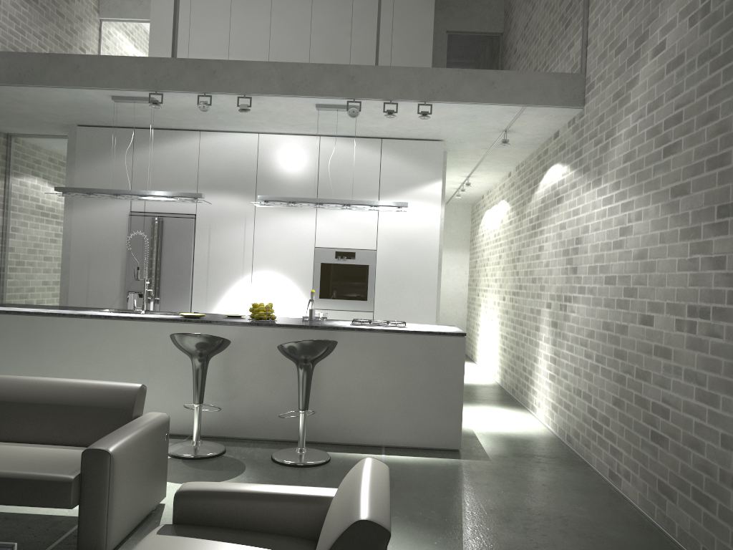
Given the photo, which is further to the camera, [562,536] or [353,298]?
[353,298]

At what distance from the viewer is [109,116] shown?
6.81m

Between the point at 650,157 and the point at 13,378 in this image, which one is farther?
the point at 650,157

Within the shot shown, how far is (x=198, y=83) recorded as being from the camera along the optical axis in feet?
18.8

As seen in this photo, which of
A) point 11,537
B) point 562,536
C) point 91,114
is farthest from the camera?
point 91,114

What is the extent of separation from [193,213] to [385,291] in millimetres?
2356

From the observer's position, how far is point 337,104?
5913 millimetres

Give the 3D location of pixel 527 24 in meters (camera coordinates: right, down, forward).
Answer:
(2.09, -3.23, 8.20)

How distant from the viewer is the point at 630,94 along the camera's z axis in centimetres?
454

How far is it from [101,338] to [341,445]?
2.20 metres

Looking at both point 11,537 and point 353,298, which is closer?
point 11,537

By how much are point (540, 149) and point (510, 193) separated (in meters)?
1.64

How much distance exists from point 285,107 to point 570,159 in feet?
9.04

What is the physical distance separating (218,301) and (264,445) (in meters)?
2.49

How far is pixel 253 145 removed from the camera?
7218 mm

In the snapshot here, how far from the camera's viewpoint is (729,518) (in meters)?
3.03

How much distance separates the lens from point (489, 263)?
10.4 meters

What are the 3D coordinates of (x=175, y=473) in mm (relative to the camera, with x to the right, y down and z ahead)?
(-1303, 1352, 4321)

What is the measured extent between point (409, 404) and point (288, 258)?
262cm

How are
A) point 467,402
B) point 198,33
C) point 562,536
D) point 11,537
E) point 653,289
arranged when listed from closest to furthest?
point 11,537, point 562,536, point 653,289, point 467,402, point 198,33

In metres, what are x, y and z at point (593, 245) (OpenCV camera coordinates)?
(1.86, -0.24, 5.21)

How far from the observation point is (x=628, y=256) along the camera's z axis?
4.45 m

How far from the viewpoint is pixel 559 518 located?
12.5ft
